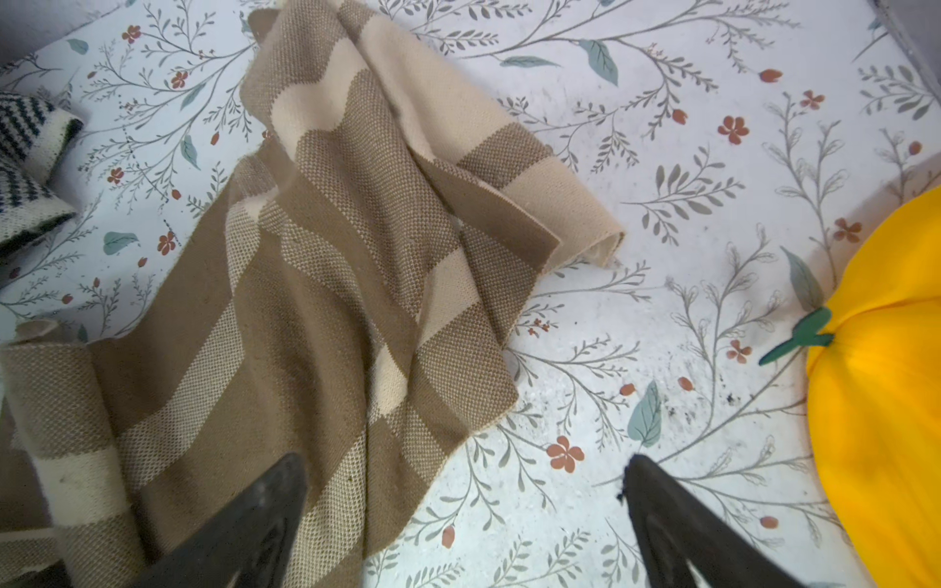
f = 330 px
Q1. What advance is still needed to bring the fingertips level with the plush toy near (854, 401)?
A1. 5 centimeters

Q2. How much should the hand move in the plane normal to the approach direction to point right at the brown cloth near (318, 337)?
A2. 9 centimeters to the left, 2 centimeters down

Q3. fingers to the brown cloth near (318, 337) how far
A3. 13 centimeters

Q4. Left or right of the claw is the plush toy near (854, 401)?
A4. Right

